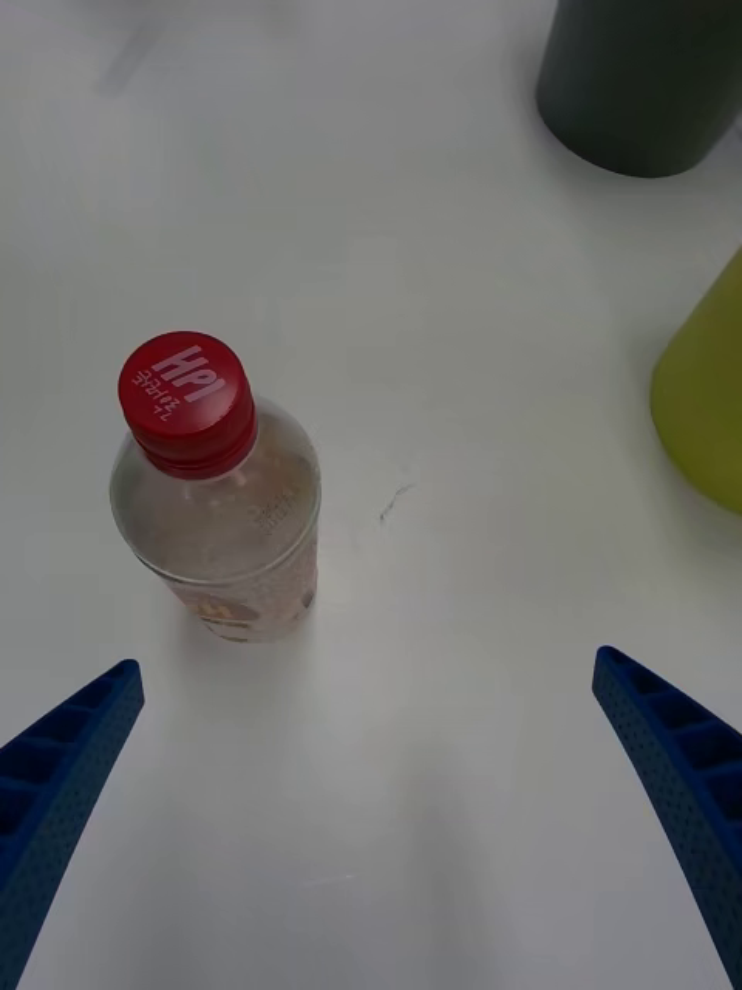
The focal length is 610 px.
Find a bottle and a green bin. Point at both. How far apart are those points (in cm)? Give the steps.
Bottle: at (215, 492), depth ≈ 16.5 cm
Green bin: at (702, 393), depth ≈ 35.4 cm
Difference across the image ≈ 24.6 cm
Depth difference = 35.4 - 16.5 = 18.9 cm
Total distance = sqrt(difference across the image^2 + depth difference^2) = sqrt(24.6^2 + 18.9^2) = 31.0 cm
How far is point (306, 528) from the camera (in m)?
0.199
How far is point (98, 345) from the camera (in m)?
0.371
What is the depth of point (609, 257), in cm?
44.6
